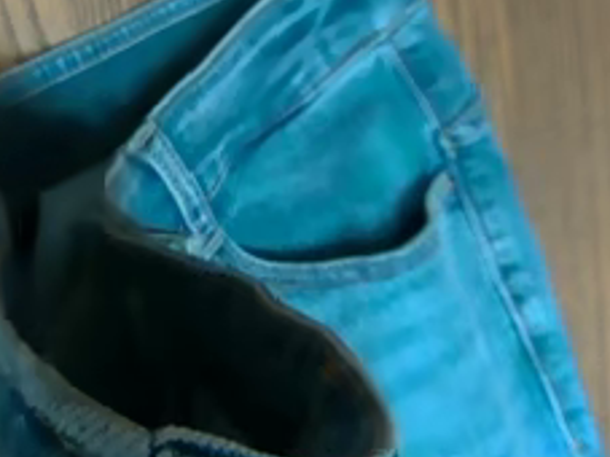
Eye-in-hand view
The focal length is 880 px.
- Depth-wise, the spot at pixel (589,73) or the spot at pixel (176,205): which comes first?
= spot at pixel (176,205)
- Find the depth of the spot at pixel (25,63). Give it in inches. Leave out the unit.
= 10.9
- How distant is the spot at pixel (573,283) from the spot at pixel (178,194) in inches? Leave out the unit.
= 7.5
- what depth is the spot at pixel (528,412) at
Give it in inches. Leave out the unit.
= 15.4
- Tell me the distance from the viewpoint to the spot at pixel (178,194). Give it in inches. Leave out the unit.
= 11.4
